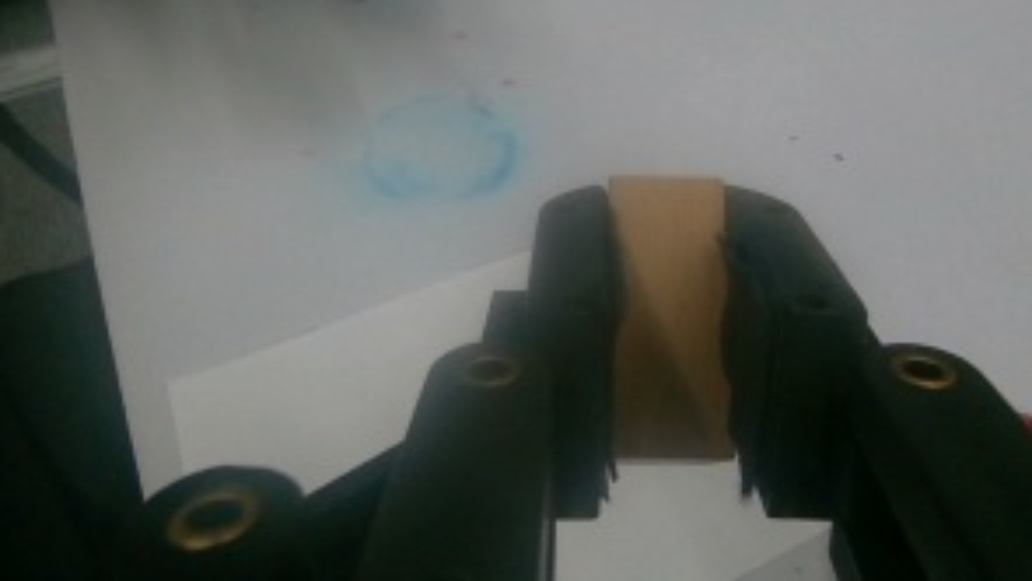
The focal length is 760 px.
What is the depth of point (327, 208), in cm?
23.4
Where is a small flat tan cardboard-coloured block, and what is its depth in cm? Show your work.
Pixel: (666, 320)
Endpoints: (666, 175), (673, 458)
Apparent size = √((673 - 666)² + (458 - 175)²) = 283 px
True size ≈ 3.7 cm
Depth = focal length · true size / apparent size = 760 · 3.7 / 283 = 9.9 cm
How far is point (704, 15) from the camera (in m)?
0.289
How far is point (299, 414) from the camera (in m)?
0.199
